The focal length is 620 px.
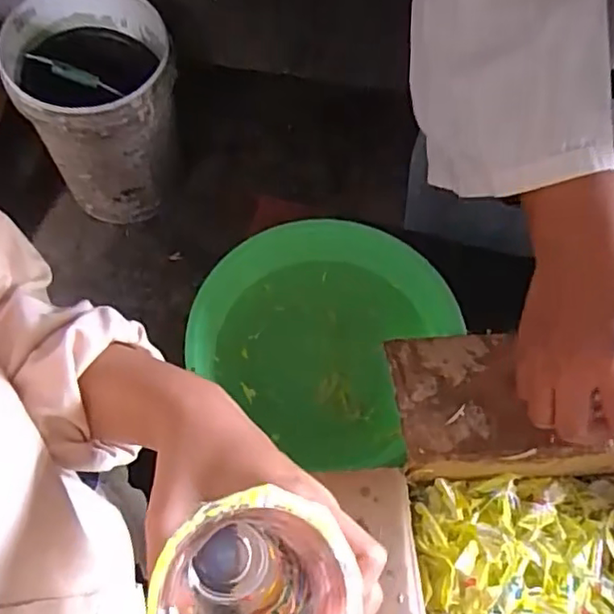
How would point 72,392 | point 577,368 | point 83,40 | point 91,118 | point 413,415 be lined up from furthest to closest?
point 83,40 → point 91,118 → point 413,415 → point 577,368 → point 72,392

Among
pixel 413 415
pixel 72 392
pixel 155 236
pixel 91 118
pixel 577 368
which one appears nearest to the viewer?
pixel 72 392

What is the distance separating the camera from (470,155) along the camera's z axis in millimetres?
422

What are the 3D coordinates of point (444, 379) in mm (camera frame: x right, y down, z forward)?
(109, 59, 500)

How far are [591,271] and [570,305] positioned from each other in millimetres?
22

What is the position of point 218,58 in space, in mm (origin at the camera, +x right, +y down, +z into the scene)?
(-191, -520, 1417)

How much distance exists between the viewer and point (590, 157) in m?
0.378

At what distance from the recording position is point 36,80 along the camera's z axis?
1105 millimetres

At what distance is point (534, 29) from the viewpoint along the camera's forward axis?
388 mm

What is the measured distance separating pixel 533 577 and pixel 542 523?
0.139 ft

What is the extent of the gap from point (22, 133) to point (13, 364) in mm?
1055

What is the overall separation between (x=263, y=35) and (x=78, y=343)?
3.955ft

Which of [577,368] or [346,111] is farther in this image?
[346,111]

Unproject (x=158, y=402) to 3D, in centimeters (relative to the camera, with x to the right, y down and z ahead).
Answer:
(-6.8, 4.4, 27.9)

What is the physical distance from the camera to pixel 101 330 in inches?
12.37

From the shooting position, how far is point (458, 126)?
420 mm

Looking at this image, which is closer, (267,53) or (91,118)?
(91,118)

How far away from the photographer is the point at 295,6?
4.296 feet

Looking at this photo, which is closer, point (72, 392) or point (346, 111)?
point (72, 392)

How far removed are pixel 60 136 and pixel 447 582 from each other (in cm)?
105.5

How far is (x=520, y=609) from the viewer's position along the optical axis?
43.8cm

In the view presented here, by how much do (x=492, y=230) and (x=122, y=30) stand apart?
37.09 inches

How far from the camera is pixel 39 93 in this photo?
1.113 metres
